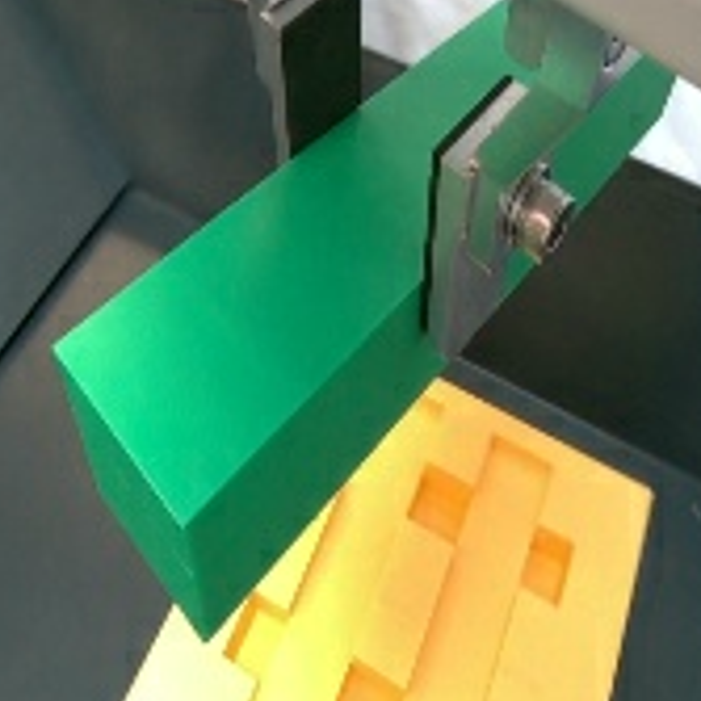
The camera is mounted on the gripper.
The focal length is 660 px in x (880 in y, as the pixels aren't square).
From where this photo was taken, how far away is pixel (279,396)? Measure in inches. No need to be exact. 4 inches or so.
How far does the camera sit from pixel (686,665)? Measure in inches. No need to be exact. Pixel (686,665) sits about 16 inches away.
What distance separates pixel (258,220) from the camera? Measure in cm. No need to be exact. 13 centimeters.
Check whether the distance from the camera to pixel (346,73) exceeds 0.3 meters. nope
